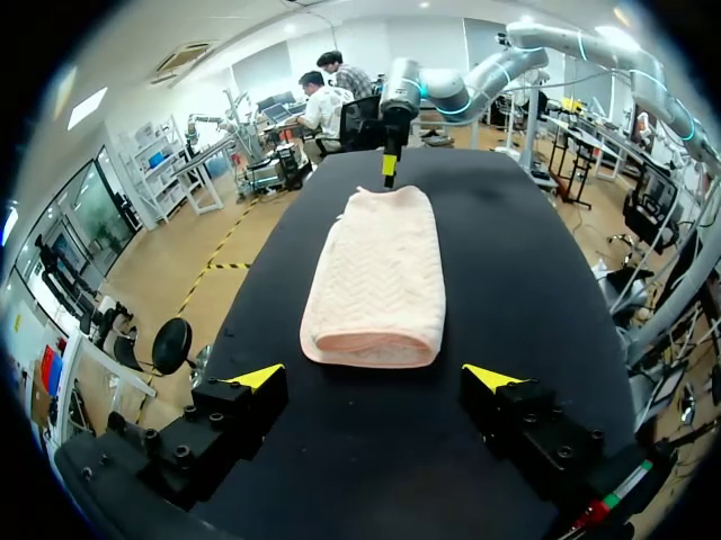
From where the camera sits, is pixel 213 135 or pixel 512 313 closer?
pixel 512 313

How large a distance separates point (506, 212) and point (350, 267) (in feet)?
1.207

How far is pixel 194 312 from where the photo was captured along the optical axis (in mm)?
1379

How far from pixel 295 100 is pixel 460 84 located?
441.0cm

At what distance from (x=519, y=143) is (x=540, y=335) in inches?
146.50

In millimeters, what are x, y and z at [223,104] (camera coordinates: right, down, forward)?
(-1920, -2297, 2032)

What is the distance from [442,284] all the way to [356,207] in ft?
0.809

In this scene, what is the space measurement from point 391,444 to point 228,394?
0.221 meters

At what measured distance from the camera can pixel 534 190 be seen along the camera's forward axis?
1.665 ft

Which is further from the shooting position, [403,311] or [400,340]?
[403,311]

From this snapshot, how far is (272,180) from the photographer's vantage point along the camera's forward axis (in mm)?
2196

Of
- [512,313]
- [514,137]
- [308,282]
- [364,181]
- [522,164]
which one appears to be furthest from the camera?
[514,137]

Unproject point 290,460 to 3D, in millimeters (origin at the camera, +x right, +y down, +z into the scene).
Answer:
(-96, 218, 212)

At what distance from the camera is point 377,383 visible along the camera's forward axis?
0.272 metres

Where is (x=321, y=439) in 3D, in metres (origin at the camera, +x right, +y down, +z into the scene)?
(-0.057, 0.188, 0.230)

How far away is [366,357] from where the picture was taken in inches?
10.99

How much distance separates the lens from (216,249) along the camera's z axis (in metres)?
1.811

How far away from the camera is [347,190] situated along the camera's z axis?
1.934 feet

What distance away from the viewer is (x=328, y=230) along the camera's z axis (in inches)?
19.15

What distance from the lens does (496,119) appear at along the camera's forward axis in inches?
125.52

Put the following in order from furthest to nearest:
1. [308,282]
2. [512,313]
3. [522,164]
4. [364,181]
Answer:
1. [522,164]
2. [364,181]
3. [308,282]
4. [512,313]

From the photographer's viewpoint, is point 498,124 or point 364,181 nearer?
point 364,181

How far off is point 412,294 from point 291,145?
102.21 inches
